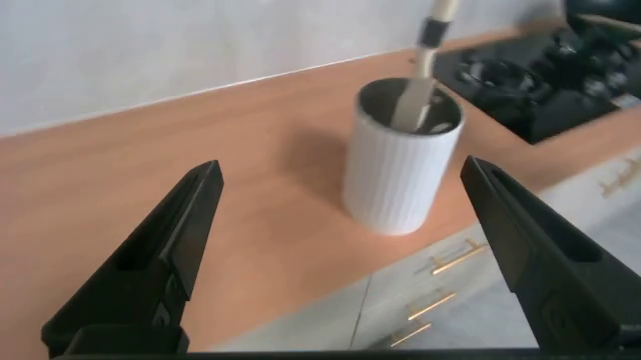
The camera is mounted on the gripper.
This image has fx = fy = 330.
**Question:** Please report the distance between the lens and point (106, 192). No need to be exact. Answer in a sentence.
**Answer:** The camera is 540 millimeters from point (106, 192).

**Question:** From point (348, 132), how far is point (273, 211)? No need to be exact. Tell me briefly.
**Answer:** Around 253 millimeters.

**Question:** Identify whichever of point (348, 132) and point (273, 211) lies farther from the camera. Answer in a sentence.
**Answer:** It would be point (348, 132).

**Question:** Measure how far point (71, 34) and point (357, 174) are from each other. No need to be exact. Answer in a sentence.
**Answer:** I get 594 millimeters.

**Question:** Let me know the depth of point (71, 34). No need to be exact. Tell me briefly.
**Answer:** 596 millimeters from the camera.

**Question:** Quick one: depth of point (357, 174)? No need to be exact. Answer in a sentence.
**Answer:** Point (357, 174) sits about 463 millimeters away.

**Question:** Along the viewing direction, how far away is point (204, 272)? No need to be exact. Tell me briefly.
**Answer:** Close to 450 millimeters.

